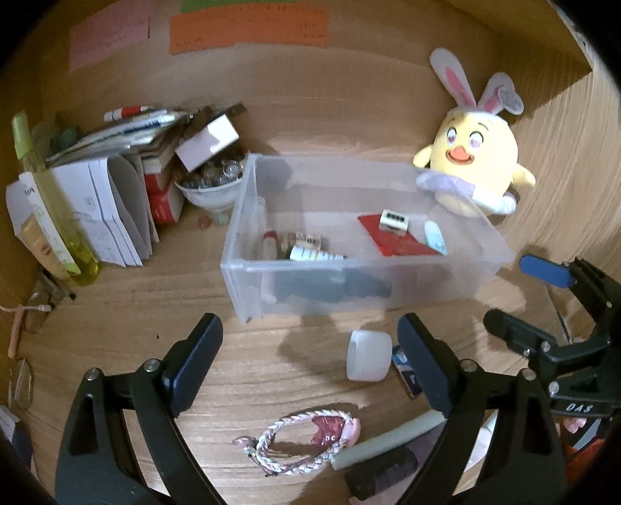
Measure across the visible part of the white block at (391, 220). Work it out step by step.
True span ~ 3.5 cm
Edges: (380, 217), (408, 226)
Span in pixels = sqrt((408 - 380)**2 + (226 - 217)**2) = 29 px
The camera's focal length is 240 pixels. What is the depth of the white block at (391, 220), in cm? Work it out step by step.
Distance from the camera = focal length * true span / span in pixels = 240 * 3.5 / 29 = 29.0 cm
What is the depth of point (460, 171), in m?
0.28
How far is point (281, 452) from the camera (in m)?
0.12
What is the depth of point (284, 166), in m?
0.26
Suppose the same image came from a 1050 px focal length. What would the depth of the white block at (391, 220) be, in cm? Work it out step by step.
Distance from the camera = focal length * true span / span in pixels = 1050 * 3.5 / 29 = 126.7 cm
